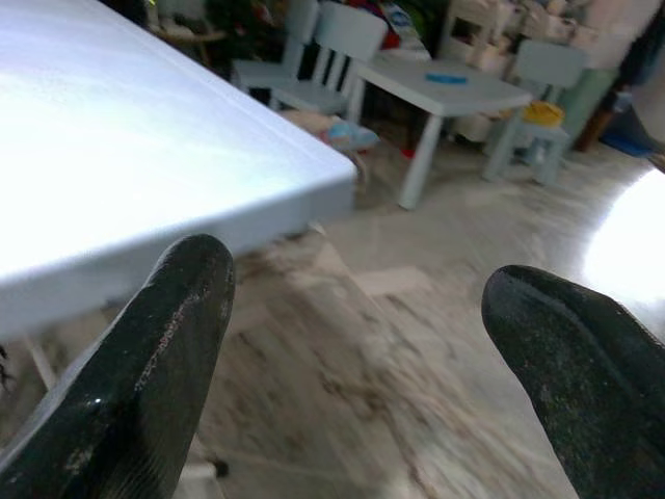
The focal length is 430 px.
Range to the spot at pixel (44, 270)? 9.7 in
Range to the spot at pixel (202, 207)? 12.5 in
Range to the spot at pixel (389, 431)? 37.6 in
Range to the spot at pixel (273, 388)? 38.7 in
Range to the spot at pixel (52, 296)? 9.8 in
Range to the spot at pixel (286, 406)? 37.5 in
